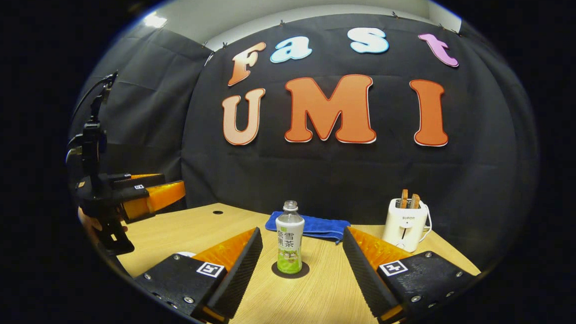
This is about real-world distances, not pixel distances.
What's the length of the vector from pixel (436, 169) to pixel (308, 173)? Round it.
48 centimeters.
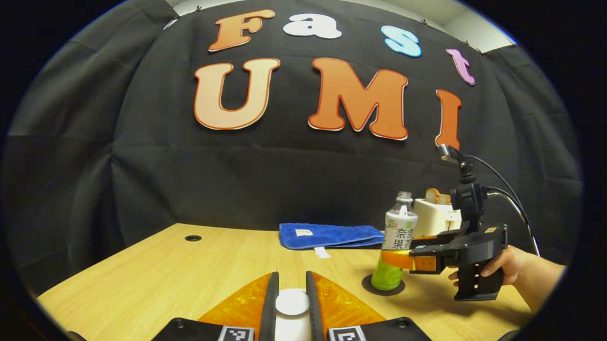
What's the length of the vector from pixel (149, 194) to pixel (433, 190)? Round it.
98 centimeters.
